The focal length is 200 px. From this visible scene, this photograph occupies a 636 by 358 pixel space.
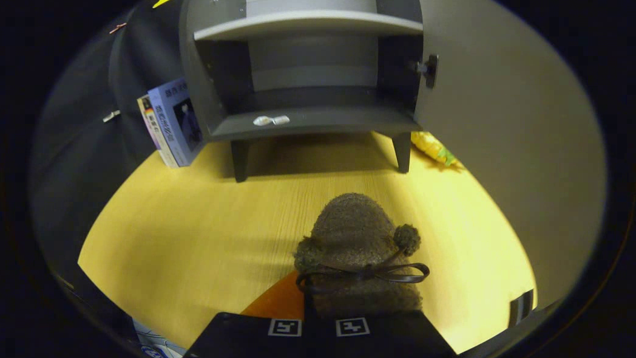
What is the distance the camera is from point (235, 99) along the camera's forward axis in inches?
14.69

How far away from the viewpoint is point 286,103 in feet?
1.285

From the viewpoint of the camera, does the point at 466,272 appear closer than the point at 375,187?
Yes

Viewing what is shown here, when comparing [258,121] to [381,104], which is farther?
[381,104]

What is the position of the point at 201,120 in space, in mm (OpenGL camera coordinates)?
(-186, 109, -268)

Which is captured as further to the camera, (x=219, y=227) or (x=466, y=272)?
(x=219, y=227)

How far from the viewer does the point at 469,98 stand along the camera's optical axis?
0.154 meters

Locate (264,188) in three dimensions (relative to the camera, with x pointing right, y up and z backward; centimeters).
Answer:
(-9.9, -1.9, -35.9)

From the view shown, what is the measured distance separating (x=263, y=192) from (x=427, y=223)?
11.29 inches

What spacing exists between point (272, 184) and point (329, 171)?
0.114 metres

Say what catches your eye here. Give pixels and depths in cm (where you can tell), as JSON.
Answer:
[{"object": "fuzzy brown shoe", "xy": [355, 244]}, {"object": "shoe cabinet", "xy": [304, 68], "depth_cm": 47.1}, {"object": "yellow table", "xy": [182, 232], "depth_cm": 27.9}]

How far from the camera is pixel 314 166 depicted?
1.322ft

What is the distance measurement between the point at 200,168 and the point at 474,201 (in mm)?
618

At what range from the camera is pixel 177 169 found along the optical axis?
1.442ft

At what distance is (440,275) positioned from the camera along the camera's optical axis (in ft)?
0.654

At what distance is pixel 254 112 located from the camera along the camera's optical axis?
36.0cm

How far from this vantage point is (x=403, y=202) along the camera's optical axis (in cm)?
31.3

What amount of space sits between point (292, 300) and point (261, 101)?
0.443m
